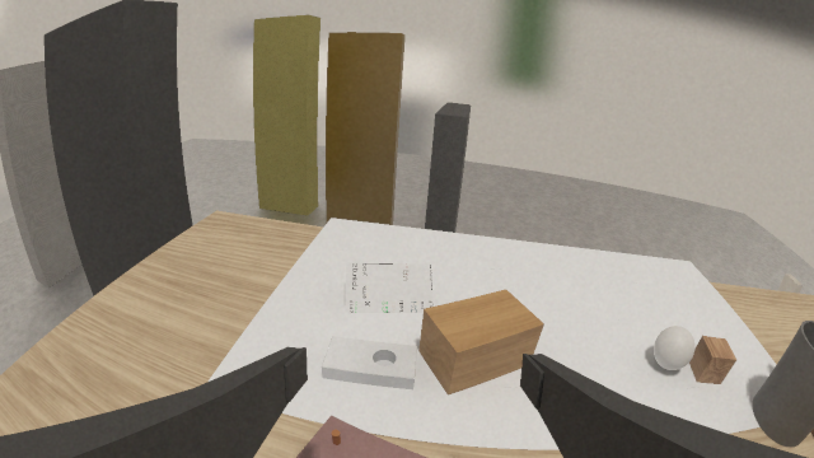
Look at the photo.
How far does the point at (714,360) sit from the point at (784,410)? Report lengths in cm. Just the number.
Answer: 9.1
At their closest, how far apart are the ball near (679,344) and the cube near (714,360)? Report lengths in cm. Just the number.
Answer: 1.2
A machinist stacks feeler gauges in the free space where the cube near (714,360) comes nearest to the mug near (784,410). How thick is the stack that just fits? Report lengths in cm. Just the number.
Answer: 4.3
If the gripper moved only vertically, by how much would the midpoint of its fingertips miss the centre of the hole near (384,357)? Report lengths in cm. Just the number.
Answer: 11.4
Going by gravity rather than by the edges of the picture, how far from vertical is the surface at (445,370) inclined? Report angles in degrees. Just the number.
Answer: 0
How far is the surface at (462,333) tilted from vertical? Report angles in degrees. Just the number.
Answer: 90
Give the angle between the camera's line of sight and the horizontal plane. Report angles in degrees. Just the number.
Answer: 25
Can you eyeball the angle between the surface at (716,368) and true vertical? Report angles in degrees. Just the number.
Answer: 0
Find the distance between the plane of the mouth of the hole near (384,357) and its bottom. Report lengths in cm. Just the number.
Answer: 1.2
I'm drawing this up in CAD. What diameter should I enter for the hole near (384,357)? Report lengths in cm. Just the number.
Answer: 1.8
